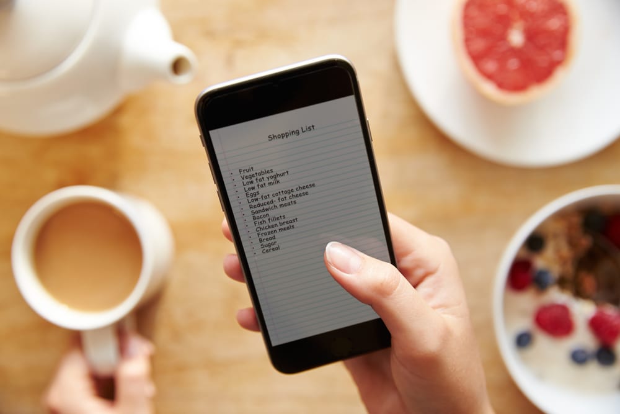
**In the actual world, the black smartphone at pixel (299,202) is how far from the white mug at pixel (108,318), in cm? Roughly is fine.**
14 centimeters

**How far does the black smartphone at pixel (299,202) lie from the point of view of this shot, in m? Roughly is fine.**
0.41 meters

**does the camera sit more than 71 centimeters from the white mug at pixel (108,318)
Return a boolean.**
false

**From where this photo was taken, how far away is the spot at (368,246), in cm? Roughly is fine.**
43 centimeters

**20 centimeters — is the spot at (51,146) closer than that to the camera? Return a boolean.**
false

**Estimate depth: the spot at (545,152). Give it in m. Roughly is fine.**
0.52 meters

